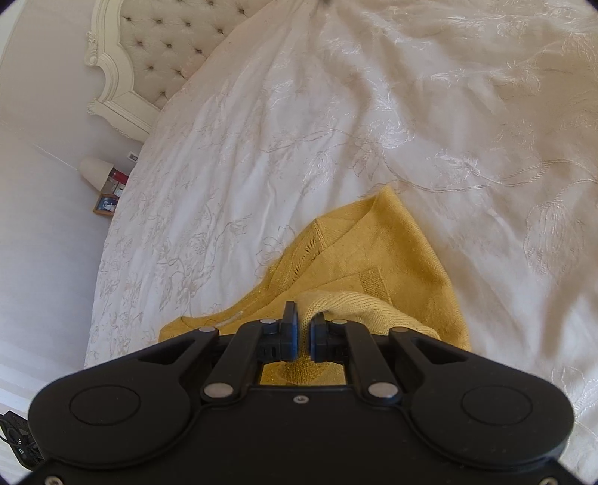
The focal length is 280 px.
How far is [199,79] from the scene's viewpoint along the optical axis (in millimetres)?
965

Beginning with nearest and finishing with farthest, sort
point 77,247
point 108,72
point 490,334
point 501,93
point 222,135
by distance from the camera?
point 490,334 < point 501,93 < point 222,135 < point 108,72 < point 77,247

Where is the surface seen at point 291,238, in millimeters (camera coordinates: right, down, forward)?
(-12, -7, 297)

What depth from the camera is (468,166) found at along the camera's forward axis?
0.642 ft

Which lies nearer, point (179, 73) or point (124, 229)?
point (124, 229)

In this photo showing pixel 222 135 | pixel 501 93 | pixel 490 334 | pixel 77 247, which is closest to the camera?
pixel 490 334

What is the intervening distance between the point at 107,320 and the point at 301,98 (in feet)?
2.43

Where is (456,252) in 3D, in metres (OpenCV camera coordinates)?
(0.112, 0.005, 0.182)

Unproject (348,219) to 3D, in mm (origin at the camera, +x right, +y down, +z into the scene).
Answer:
(42, -23, 252)

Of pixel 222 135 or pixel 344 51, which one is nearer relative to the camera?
pixel 344 51

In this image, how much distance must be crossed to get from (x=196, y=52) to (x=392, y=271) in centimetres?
154.2

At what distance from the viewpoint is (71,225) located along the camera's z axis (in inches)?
53.21

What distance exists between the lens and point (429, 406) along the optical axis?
4.8 cm

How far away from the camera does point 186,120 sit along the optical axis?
2.731 ft

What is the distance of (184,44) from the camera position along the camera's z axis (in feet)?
3.58

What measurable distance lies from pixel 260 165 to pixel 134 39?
1417 mm

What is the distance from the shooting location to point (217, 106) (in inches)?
26.99

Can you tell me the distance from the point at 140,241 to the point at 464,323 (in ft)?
2.40

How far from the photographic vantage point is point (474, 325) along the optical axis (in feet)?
0.51

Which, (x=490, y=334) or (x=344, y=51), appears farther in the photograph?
(x=344, y=51)

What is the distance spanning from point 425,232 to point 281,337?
0.15 metres

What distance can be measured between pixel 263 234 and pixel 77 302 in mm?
1578

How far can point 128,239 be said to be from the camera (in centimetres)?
73.0
